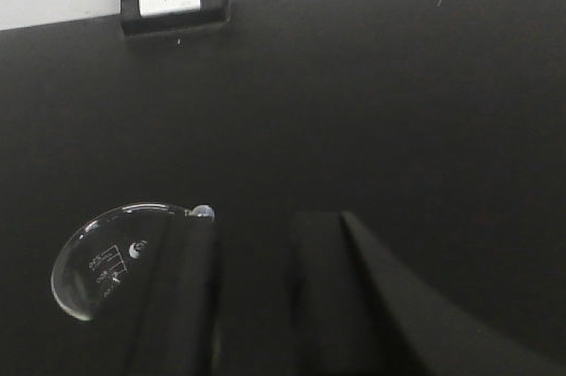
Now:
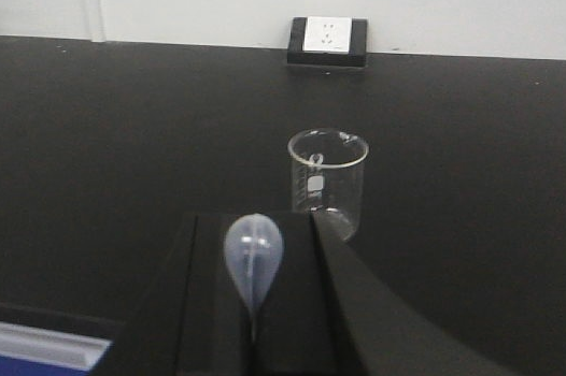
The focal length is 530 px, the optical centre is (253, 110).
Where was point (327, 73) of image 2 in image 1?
[178, 42]
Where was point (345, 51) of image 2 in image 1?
[197, 5]
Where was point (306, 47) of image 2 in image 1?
[143, 10]
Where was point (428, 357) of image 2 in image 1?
on the gripper
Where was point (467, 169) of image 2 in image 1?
[376, 171]
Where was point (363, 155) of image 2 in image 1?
hidden
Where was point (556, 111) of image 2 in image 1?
[476, 41]
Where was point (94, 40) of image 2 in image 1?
out of view
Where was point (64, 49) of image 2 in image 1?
out of view
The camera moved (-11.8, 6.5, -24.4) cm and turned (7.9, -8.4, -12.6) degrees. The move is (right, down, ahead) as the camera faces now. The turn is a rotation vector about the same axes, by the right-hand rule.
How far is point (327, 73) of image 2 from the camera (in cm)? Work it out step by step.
Match in image 1: (178, 42)
Lens distortion: small
Without the rotation = (178, 42) rotated by (-7.9, 8.4, 12.6) degrees = (264, 109)
Shift in x = 264 − 327 = -63 px
Pixels from centre = 264 − 253 = 11 px
Depth = (focal length × move right − pixels from centre × move ahead) / shift = (530 × (-11.8) − 11 × (-24.4)) / (-63) = (-6254 − (-268.4)) / (-63) = -5985.6 / (-63) = 95.0 cm
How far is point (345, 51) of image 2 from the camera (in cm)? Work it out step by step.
Match in image 1: (197, 5)
Lens distortion: small
Without the rotation = (197, 5) rotated by (-7.9, 8.4, 12.6) degrees = (291, 78)
Shift in x = 291 − 345 = -54 px
Pixels from centre = 291 − 253 = 38 px
Depth = (focal length × move right − pixels from centre × move ahead) / shift = (530 × (-11.8) − 38 × (-24.4)) / (-54) = (-6254 − (-927.2)) / (-54) = -5326.8 / (-54) = 98.6 cm
